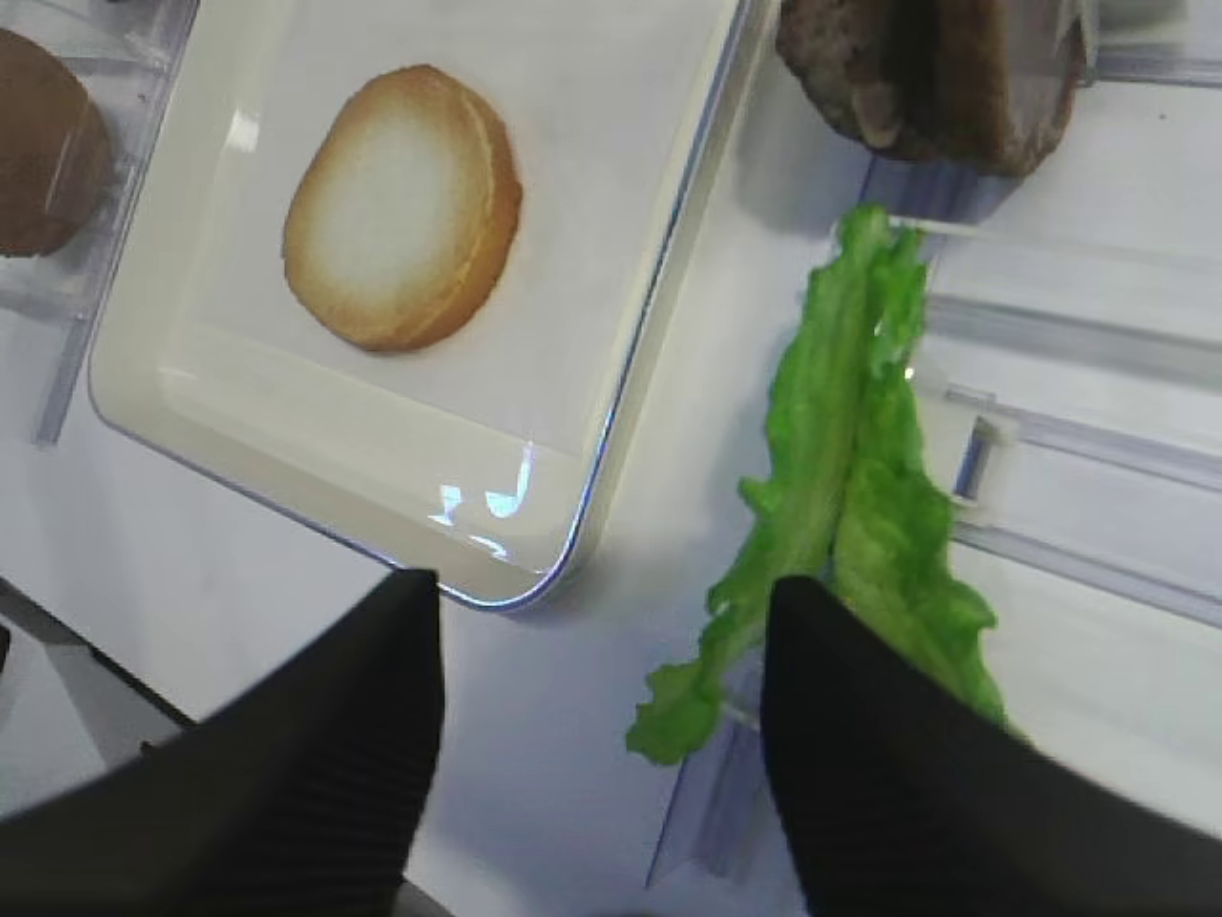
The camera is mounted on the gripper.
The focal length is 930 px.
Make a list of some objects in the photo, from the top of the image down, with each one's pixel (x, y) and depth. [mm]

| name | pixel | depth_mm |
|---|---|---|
| clear plastic holder | [126, 54] | 446 |
| bread bun | [56, 163] | 412 |
| bread bun | [403, 222] | 312 |
| clear plastic holder | [1068, 367] | 220 |
| white tray | [482, 457] | 303 |
| green lettuce leaf | [848, 488] | 159 |

